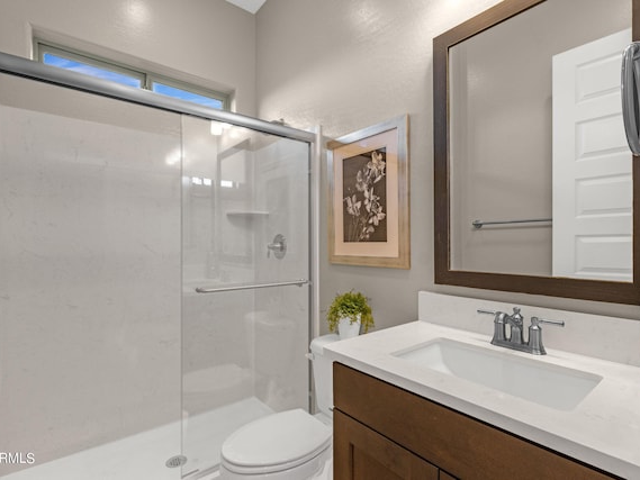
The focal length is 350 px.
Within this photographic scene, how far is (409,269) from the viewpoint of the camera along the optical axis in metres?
1.53

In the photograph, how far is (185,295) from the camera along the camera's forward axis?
1.81m

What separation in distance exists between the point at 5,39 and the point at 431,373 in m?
2.35

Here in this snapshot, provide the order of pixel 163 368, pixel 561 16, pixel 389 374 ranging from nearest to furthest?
pixel 389 374 → pixel 561 16 → pixel 163 368

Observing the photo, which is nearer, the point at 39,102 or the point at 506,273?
the point at 506,273

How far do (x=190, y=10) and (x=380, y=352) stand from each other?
7.87 ft

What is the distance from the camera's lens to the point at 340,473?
98 centimetres

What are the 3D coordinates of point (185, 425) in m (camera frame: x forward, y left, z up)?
(1.75, 0.68, -0.94)

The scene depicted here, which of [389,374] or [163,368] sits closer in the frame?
[389,374]

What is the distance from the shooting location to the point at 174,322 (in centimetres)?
215

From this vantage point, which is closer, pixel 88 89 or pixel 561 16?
pixel 561 16

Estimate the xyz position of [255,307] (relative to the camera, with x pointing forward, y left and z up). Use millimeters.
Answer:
(2013, 372, -389)

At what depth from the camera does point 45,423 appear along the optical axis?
177 cm

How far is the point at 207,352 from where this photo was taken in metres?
1.86

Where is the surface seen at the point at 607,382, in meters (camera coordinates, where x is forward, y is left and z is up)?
(0.83, -0.67, -0.33)

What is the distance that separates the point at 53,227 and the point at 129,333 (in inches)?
27.6

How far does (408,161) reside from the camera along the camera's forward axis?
1.52m

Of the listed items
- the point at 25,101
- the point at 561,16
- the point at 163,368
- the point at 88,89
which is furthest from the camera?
the point at 163,368

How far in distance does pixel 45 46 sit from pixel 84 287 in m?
1.32

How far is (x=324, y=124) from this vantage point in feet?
6.53

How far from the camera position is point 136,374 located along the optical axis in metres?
2.02

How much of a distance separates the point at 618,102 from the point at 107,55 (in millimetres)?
2403

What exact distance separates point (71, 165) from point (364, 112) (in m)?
1.57
